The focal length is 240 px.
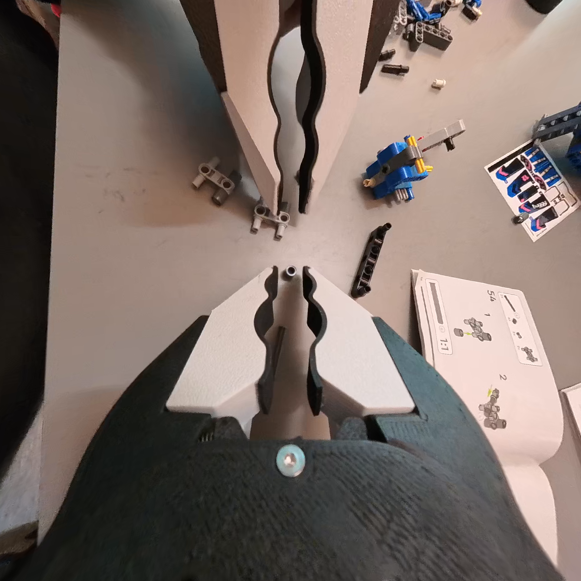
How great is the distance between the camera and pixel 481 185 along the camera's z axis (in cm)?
21.3

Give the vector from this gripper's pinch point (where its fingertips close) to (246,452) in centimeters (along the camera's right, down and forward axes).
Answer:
(-0.9, 4.8, -10.2)

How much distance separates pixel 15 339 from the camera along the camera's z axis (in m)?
0.13

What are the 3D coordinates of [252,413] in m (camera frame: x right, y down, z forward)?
(-0.012, 0.038, 0.075)

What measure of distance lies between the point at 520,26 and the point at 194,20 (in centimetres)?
38.8

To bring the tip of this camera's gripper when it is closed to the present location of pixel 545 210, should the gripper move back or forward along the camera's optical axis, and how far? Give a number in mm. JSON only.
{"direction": "forward", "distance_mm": 72}

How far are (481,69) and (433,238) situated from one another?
0.650ft

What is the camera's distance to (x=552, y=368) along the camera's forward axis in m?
0.19

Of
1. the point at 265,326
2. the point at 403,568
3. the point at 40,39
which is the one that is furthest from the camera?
the point at 40,39

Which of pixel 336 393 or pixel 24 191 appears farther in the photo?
pixel 24 191

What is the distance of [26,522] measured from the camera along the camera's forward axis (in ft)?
0.55

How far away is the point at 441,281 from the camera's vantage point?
184 millimetres

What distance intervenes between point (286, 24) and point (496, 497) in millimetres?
208

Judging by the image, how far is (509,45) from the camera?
25.7 centimetres

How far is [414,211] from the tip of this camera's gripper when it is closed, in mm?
117

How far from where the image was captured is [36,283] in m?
0.14

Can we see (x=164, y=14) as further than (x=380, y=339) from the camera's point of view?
Yes

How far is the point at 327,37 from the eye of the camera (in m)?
0.10

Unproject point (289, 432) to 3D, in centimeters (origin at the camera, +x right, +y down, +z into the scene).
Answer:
(-0.1, 8.4, 14.4)

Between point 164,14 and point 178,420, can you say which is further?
point 164,14

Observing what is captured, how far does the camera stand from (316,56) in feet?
0.36

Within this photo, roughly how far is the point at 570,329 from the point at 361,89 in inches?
10.08

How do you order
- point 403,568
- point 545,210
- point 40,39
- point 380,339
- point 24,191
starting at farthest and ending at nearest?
point 545,210
point 40,39
point 24,191
point 380,339
point 403,568

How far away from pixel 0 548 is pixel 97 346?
0.18 metres

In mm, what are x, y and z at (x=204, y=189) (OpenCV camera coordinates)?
(-56, -66, 159)

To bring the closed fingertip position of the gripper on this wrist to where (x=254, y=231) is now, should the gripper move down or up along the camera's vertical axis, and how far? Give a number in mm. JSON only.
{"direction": "up", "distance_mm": 25}

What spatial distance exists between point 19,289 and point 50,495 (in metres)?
0.10
